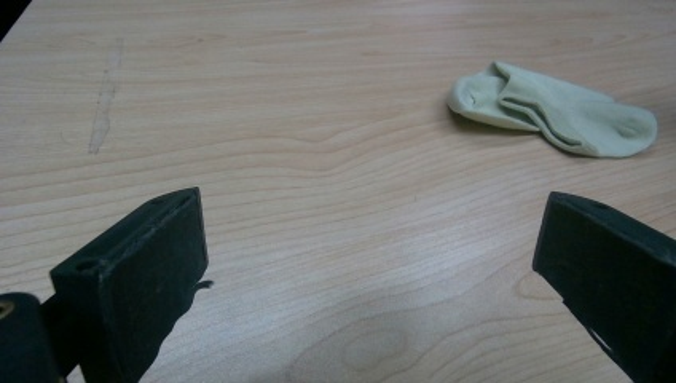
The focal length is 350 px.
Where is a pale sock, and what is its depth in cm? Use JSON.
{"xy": [557, 112], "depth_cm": 22.7}
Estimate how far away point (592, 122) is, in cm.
23.2
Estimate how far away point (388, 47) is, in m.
0.312
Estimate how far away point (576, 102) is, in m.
0.241
